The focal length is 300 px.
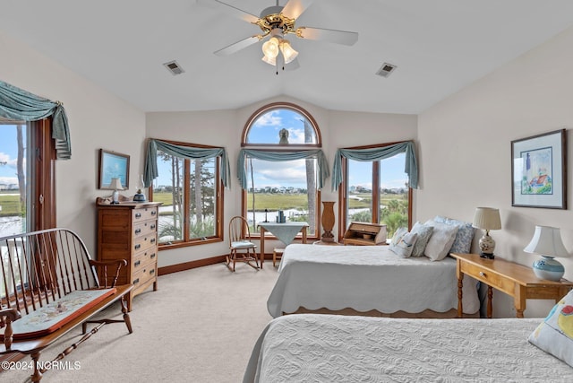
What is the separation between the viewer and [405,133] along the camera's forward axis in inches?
184

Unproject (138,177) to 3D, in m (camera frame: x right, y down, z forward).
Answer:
(-2.19, -0.21, 4.38)

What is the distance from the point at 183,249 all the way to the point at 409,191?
12.3 feet

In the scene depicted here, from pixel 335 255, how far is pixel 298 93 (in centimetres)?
293

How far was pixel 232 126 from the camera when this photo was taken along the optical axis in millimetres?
5277

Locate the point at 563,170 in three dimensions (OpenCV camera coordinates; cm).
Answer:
(204, -15, 218)

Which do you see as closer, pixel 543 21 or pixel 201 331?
pixel 543 21

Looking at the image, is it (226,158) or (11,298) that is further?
(226,158)

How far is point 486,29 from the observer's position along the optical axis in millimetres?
2340

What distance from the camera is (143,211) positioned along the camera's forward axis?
3.55 meters

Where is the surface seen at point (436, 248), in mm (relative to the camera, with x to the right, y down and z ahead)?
(1558, 595, 3074)

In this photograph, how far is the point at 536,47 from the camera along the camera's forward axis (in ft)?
7.93

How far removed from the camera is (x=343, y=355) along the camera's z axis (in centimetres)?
125

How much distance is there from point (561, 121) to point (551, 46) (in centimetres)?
61

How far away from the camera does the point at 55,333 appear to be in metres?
1.92

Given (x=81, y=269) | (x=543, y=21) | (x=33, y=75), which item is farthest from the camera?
(x=81, y=269)

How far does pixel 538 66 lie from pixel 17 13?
13.2ft

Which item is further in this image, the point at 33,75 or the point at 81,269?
the point at 81,269

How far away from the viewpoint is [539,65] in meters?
2.39

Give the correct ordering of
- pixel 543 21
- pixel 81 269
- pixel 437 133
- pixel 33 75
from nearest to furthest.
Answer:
pixel 543 21
pixel 33 75
pixel 81 269
pixel 437 133

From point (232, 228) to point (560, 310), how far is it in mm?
4538

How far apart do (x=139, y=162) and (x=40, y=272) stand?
205 cm

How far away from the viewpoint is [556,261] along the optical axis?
2109mm
